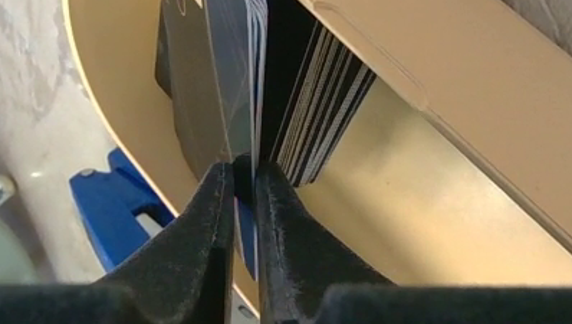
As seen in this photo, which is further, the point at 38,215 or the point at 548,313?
the point at 38,215

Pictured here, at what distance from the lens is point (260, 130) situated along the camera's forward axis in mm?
144

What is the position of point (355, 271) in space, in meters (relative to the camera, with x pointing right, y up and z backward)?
(0.009, -0.015, -0.087)

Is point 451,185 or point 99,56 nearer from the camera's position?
point 451,185

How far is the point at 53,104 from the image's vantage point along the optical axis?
1.212ft

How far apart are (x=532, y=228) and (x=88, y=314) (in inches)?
5.08

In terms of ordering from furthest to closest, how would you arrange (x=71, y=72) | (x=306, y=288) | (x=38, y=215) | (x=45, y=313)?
1. (x=38, y=215)
2. (x=71, y=72)
3. (x=306, y=288)
4. (x=45, y=313)

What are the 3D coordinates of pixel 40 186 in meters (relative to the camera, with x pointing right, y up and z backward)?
(-0.190, -0.019, -0.476)

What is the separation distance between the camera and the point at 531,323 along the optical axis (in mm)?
35

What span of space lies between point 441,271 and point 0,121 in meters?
0.413

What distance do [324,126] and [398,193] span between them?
0.032m

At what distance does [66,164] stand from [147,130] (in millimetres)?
231

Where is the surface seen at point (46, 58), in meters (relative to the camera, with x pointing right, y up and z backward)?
(-0.135, 0.058, -0.341)

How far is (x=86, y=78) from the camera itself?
190mm

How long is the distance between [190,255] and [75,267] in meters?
0.451

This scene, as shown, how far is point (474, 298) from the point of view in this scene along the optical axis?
3.6 centimetres

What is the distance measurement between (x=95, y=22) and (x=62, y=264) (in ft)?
1.330

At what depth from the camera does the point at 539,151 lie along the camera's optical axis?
101mm

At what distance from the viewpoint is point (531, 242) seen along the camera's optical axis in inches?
5.83

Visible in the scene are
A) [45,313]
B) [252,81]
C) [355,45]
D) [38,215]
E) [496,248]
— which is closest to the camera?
[45,313]

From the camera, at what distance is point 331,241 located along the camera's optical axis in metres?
0.098

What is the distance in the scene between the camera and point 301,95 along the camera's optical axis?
0.141 m

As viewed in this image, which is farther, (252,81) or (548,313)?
(252,81)
